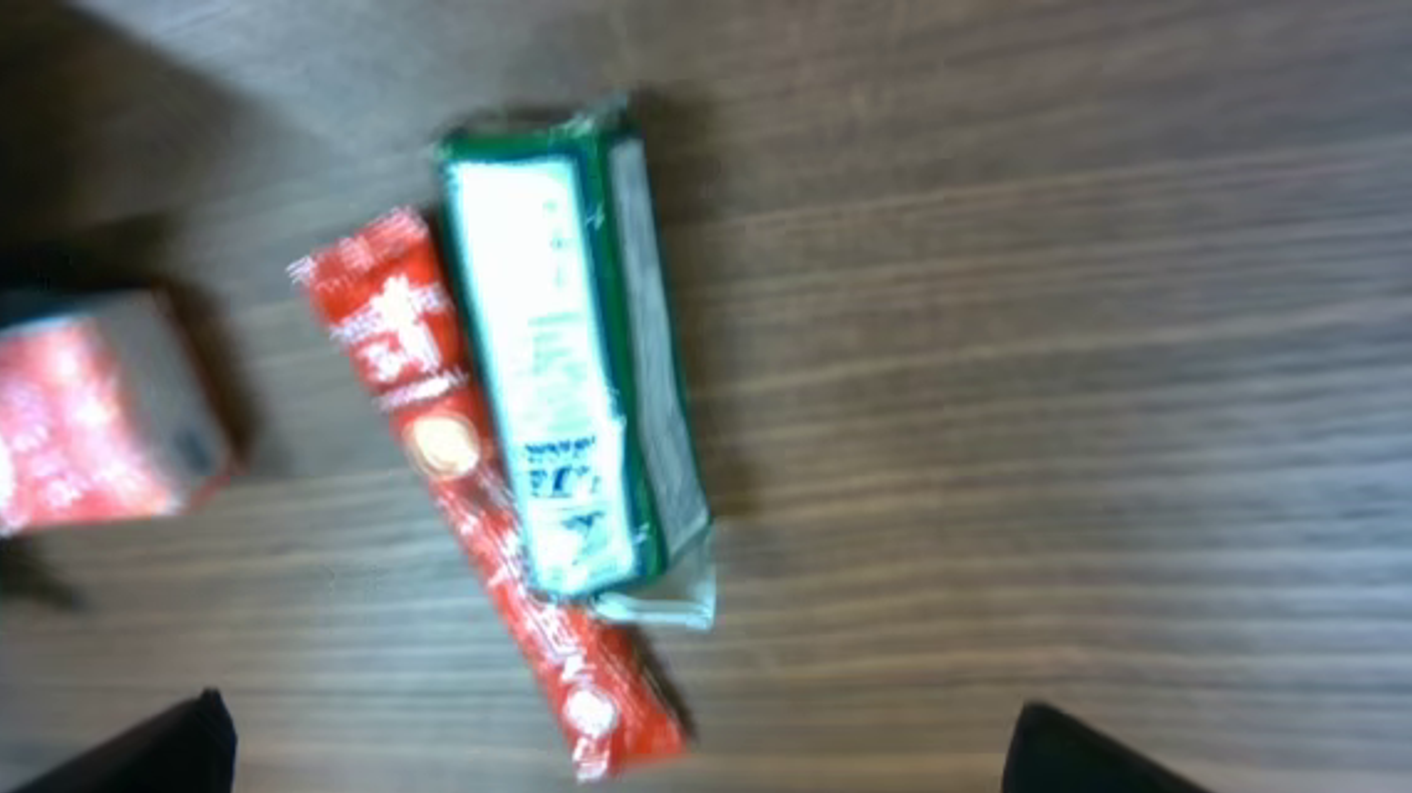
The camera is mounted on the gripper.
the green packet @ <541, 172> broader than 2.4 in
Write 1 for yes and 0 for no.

0

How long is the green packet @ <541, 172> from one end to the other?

4.2 in.

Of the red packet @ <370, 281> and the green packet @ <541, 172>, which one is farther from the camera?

The red packet.

